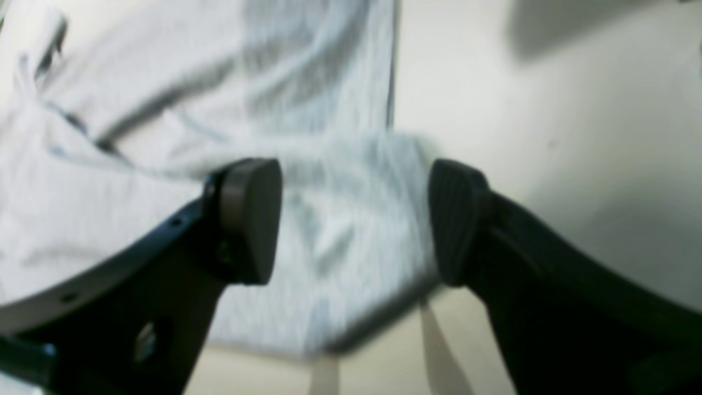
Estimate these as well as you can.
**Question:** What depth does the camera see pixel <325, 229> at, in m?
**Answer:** 0.225 m.

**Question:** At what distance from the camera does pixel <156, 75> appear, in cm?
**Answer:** 30.7 cm.

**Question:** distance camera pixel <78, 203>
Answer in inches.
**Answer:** 12.2 in.

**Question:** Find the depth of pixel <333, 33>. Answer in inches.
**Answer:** 9.7 in.

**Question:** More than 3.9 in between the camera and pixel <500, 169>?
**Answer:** Yep.

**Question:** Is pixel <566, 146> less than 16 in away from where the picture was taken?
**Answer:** Yep.

